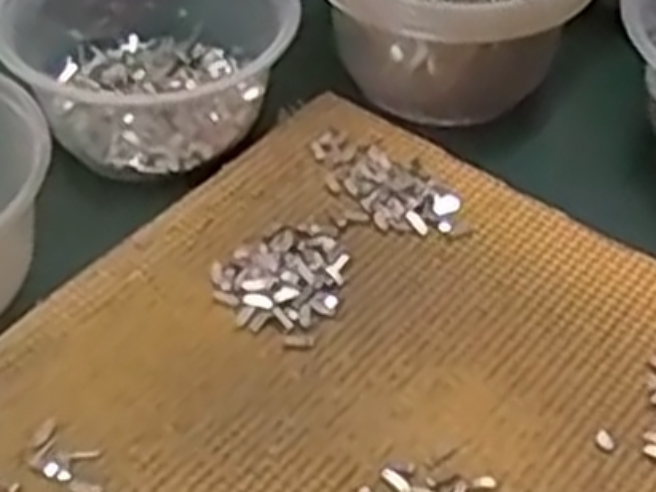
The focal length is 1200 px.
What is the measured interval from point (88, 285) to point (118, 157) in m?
0.06

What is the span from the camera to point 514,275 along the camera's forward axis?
0.42 metres

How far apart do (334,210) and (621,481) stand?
14.3cm

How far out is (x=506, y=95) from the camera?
48.2cm

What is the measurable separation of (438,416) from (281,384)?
0.167 feet

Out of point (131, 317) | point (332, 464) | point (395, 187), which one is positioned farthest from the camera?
point (395, 187)

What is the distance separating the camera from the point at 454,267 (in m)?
0.42

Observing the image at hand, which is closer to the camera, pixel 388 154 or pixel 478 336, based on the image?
pixel 478 336

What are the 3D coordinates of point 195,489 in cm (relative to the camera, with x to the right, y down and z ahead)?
(-3.9, 7.2, 35.7)

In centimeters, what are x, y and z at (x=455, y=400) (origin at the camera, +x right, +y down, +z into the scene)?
(4.0, 4.9, 38.1)

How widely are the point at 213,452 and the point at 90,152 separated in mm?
141

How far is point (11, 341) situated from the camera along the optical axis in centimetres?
39.6

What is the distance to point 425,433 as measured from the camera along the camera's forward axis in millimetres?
372

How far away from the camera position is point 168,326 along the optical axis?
402 mm

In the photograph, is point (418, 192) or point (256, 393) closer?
point (256, 393)

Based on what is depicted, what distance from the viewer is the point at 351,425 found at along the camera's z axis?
0.37 metres

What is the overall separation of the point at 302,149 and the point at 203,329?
0.314ft

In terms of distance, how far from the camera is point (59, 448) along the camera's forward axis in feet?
1.20

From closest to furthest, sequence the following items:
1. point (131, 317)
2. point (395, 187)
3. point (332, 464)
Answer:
point (332, 464) → point (131, 317) → point (395, 187)

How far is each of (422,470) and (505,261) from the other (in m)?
0.10

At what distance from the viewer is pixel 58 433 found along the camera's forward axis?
36.9 cm

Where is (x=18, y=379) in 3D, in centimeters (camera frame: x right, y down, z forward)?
(-9.9, 4.3, 38.5)
